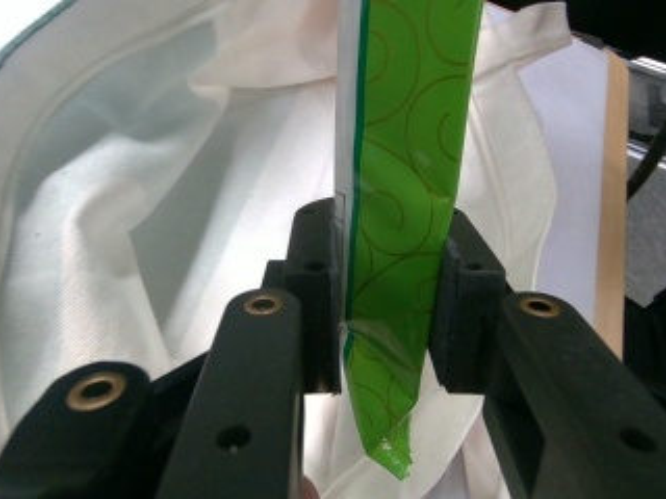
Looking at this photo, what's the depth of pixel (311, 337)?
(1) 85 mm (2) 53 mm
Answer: (1) 85 mm
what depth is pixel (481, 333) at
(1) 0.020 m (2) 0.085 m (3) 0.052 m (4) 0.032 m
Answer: (2) 0.085 m
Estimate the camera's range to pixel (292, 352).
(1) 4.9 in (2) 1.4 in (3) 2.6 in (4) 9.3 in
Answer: (3) 2.6 in
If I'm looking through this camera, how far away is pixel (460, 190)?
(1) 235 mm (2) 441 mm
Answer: (1) 235 mm
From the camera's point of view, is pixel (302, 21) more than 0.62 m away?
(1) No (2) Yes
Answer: (1) No
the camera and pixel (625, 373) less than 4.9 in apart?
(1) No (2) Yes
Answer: (2) Yes
